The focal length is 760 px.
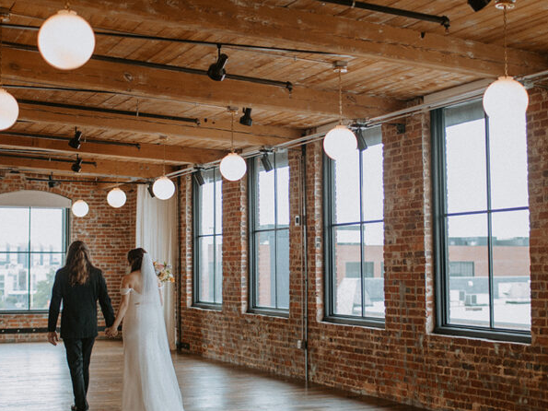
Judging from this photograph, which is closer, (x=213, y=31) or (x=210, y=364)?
(x=213, y=31)

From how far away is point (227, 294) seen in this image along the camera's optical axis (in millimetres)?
12186

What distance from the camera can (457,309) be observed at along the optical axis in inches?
311

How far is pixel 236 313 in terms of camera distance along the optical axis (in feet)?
39.0

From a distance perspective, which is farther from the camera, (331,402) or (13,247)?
(13,247)

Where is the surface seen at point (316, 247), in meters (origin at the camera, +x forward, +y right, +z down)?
(9.98, 0.56, 0.55)

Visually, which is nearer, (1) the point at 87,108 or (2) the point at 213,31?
(2) the point at 213,31

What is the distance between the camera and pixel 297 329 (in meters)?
10.3

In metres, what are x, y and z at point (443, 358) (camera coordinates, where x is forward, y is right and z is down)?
(7.77, 1.74, 1.58)

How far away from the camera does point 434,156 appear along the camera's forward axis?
822 cm

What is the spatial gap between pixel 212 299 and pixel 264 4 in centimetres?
839

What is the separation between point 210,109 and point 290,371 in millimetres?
3696

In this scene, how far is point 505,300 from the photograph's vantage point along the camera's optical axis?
7313 millimetres

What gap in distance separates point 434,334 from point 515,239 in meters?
1.40

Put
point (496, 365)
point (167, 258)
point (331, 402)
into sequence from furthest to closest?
1. point (167, 258)
2. point (331, 402)
3. point (496, 365)

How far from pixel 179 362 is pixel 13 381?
8.99 ft

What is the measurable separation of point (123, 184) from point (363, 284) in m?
8.21

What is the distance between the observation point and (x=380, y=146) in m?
9.12

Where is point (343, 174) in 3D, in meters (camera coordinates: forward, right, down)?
(9.83, 0.89, -0.40)

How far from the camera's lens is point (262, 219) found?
1163cm

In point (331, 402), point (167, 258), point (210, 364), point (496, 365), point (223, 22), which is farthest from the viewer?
point (167, 258)

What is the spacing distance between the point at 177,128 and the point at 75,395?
3.83 meters

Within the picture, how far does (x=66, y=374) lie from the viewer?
10757 millimetres
